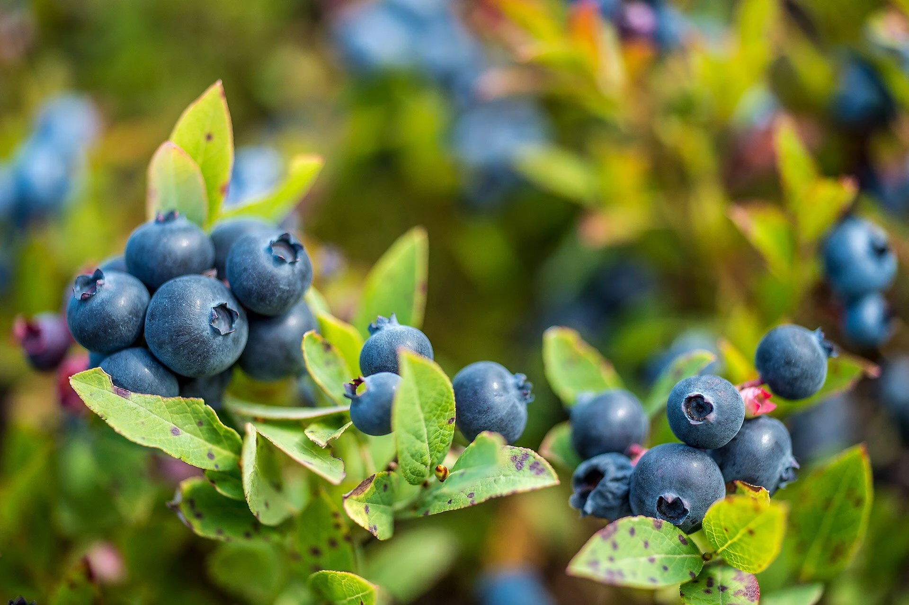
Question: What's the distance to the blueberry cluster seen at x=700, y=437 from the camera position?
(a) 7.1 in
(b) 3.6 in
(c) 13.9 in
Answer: b

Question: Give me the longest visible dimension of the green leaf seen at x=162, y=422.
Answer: 0.7 in.

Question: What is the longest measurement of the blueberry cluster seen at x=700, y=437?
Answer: 1.1 in.

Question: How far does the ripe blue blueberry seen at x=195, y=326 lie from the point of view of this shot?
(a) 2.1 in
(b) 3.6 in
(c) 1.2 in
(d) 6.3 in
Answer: b

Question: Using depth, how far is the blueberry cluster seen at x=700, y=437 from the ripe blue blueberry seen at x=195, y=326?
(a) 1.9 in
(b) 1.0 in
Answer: a

